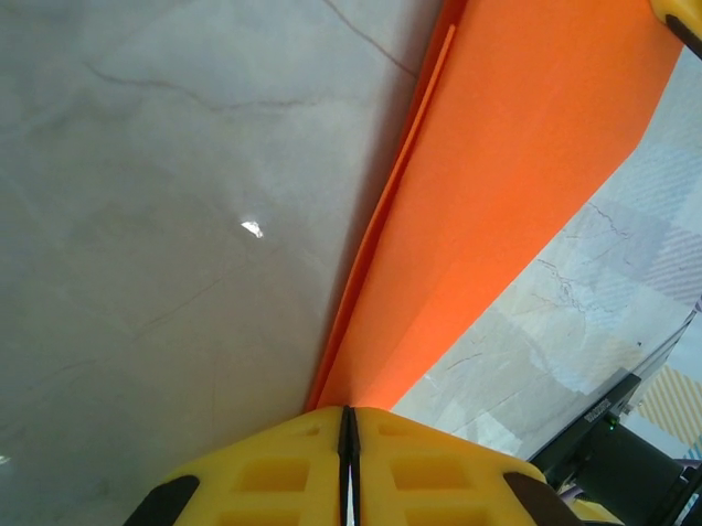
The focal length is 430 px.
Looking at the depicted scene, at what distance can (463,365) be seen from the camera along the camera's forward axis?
0.132 metres

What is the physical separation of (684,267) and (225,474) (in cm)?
37.2

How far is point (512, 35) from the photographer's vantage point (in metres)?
0.072

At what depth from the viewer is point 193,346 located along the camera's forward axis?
6.3 centimetres

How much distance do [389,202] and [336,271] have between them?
1.5cm

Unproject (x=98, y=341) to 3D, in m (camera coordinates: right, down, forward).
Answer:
(-0.031, 0.010, 0.053)

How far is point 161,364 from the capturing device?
0.060 m

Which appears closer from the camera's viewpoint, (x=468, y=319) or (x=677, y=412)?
(x=468, y=319)

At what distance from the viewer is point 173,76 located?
0.045 m

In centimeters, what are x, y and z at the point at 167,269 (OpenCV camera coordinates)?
(-2.3, 0.1, 5.4)

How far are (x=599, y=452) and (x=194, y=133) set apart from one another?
0.388m

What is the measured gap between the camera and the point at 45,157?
4.1cm

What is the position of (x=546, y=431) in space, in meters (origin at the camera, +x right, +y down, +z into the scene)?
(0.126, 0.108, 0.277)

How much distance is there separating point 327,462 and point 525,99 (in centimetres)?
7.4

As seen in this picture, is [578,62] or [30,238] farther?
[578,62]

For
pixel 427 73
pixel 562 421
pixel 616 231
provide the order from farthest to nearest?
pixel 562 421
pixel 616 231
pixel 427 73

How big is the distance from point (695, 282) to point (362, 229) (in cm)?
45.7

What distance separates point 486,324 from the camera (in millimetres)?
129

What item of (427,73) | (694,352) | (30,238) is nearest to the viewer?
(30,238)

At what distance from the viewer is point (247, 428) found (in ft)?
0.260

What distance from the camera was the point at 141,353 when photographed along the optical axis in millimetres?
57

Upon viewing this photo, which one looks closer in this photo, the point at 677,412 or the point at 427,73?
the point at 427,73
